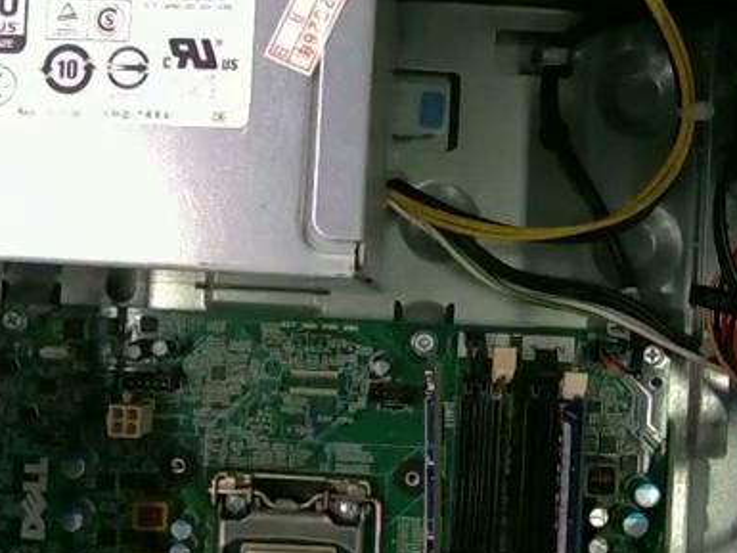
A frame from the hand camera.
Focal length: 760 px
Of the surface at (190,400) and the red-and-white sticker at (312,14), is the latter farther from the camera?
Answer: no
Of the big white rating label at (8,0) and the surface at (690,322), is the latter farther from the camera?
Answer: yes
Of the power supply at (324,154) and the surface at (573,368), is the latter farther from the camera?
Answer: yes
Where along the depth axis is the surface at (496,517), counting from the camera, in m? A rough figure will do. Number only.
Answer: 0.23
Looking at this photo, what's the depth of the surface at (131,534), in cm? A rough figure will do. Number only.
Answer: 24
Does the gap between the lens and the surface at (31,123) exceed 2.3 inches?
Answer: yes
